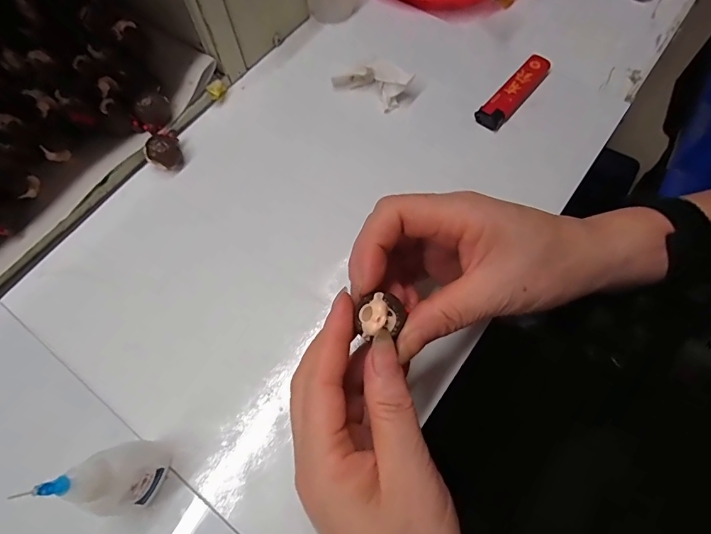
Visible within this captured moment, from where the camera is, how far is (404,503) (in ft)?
0.580

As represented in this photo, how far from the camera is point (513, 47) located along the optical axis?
38.2 cm

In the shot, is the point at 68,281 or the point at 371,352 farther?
the point at 68,281

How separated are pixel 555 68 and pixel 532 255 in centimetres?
22.9

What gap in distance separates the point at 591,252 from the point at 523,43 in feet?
0.840

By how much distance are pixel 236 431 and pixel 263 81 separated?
0.910 ft

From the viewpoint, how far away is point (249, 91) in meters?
0.360

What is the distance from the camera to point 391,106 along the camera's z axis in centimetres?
34.4

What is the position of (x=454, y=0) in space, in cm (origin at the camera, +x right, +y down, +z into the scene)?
(8.8, -23.6, 38.0)

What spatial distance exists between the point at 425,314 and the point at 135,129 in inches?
10.37

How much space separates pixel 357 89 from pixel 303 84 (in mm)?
46

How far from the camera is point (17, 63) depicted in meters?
0.340

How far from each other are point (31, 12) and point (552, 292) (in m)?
0.434

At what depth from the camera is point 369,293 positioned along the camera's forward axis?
20.8cm

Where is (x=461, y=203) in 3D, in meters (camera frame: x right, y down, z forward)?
(0.052, -0.031, 0.210)

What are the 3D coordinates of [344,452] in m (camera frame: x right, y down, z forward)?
(-0.005, 0.080, 0.185)

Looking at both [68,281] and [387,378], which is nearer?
[387,378]

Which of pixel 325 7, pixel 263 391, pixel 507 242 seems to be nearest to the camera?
pixel 507 242

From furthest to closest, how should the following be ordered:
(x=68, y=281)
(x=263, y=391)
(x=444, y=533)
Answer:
(x=68, y=281)
(x=263, y=391)
(x=444, y=533)

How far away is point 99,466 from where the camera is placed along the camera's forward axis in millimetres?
199

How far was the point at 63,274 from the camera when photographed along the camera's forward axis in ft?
0.984

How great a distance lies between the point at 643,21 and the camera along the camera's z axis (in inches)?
15.27
